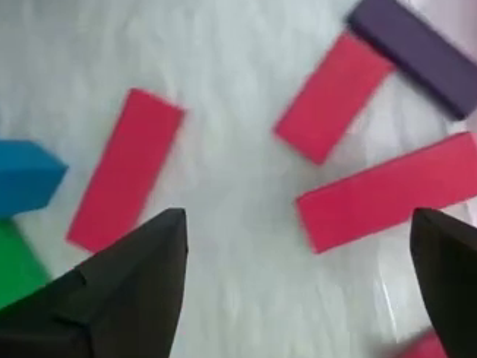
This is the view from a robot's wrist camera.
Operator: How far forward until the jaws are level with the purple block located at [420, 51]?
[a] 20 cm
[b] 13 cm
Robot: b
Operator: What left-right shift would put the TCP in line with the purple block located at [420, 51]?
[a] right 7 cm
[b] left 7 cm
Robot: a
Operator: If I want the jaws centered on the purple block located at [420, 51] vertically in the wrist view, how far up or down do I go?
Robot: Up 2 cm
